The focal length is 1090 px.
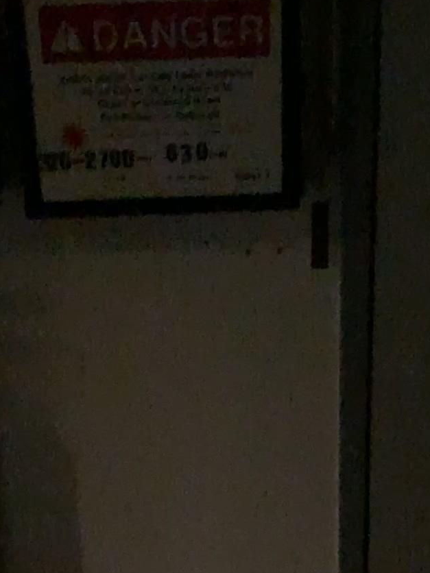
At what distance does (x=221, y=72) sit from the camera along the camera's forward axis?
118 cm

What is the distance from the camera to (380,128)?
49.8 inches

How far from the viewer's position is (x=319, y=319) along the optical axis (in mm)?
1333

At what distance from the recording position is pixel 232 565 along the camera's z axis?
1.44 meters

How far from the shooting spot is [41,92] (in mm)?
1184

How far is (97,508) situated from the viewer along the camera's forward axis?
4.64 ft

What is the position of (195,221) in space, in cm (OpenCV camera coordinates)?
(-2, -8, 130)

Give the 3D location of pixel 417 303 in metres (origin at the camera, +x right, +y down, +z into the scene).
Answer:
(0.24, 0.02, 1.32)

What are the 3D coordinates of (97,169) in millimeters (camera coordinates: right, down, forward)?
(-129, -128, 1211)

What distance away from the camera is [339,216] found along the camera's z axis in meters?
1.28

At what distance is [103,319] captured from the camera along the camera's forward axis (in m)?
1.34

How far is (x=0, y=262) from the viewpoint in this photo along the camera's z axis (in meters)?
1.31
